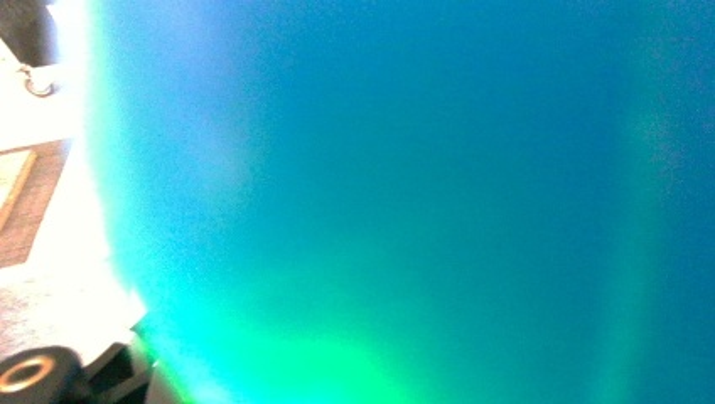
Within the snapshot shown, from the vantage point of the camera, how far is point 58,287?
280mm

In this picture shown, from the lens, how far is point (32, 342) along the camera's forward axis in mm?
246

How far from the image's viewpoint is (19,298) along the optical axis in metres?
0.269

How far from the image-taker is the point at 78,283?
0.934ft
